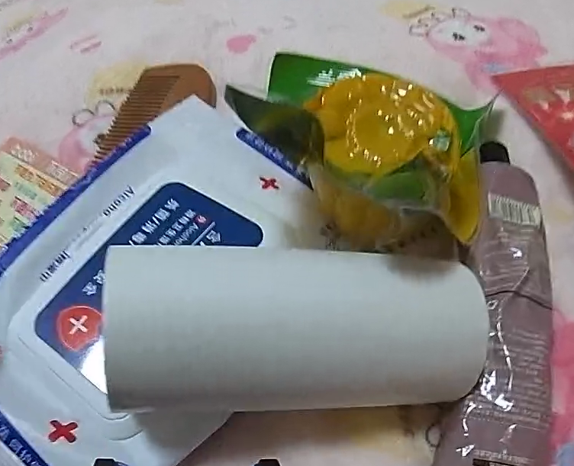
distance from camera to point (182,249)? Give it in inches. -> around 4.5 in
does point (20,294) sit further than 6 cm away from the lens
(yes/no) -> yes
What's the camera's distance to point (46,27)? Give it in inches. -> around 12.9 in
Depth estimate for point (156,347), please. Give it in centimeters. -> around 9.8 cm
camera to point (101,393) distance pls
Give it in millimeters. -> around 127 mm
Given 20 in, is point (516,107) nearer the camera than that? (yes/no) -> yes
